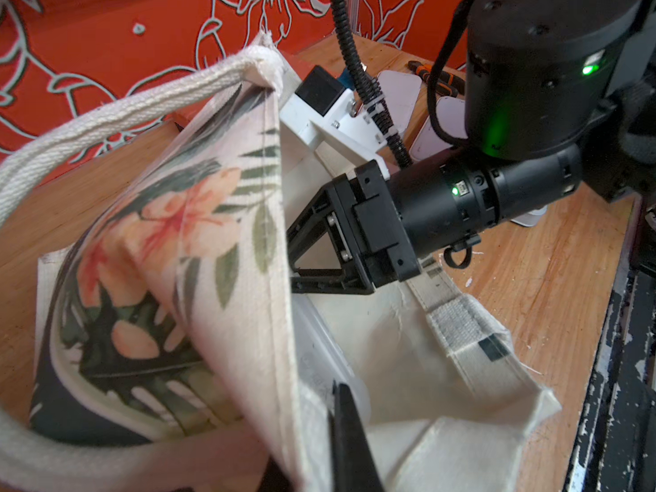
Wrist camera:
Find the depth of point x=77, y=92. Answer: around 44.2 cm
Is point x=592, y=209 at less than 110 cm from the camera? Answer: yes
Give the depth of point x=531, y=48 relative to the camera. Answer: around 11.1 cm
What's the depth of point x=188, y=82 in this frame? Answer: around 11.2 cm
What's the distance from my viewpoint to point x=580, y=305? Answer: around 37.0 cm
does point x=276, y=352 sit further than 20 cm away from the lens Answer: no
